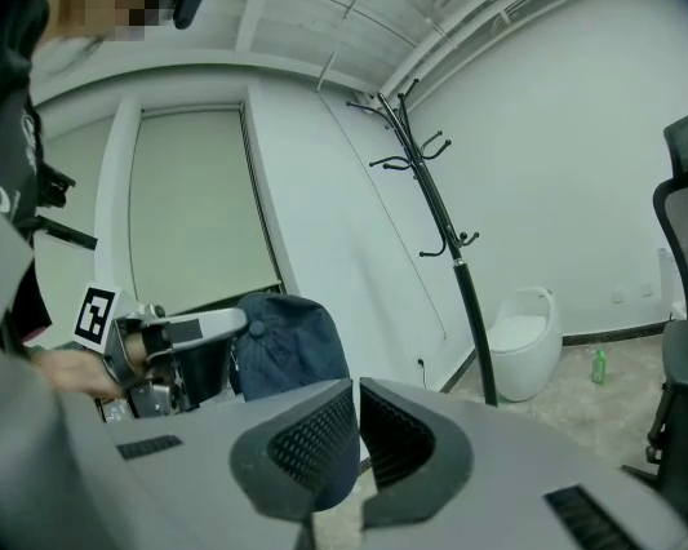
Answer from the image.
**Question:** Does the gap between the lens and the coat stand seen at (439,217) exceed 100 cm?
**Answer:** no

**Question:** Distance from camera to the surface at (492,191) minus distance to the surface at (230,136): what is it?
**Answer:** Looks like 19.8 cm.

**Question:** Say the depth of the surface at (435,204).
**Answer:** Roughly 63.0 cm.

**Question:** Please compare the surface at (302,269) and the surface at (493,289) and say which is nearer to the camera.
**Answer:** The surface at (302,269), by the look of it.

**Question:** Range to the surface at (430,305)?
**Answer:** That's 134.4 cm.

**Question:** At what distance from the camera does the surface at (235,220) appear?
**Answer:** That's 103.2 cm.

**Question:** What's the straight distance from the coat stand seen at (439,217) over to the surface at (235,220)?
**Answer:** Estimated: 104.5 cm.

**Question:** Distance from the surface at (230,136) to the surface at (493,289)?
**Answer:** Roughly 241.3 cm in a straight line.

